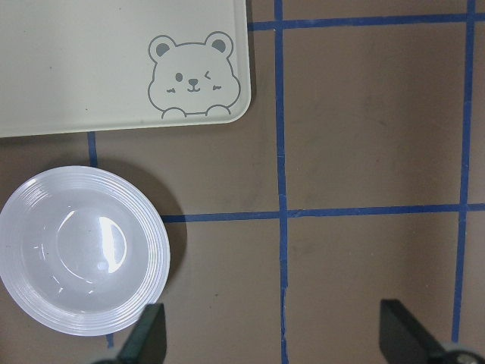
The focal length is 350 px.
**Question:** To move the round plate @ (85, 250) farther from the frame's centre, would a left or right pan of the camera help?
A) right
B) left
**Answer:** A)

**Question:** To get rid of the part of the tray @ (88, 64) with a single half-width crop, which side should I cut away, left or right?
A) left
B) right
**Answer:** A)

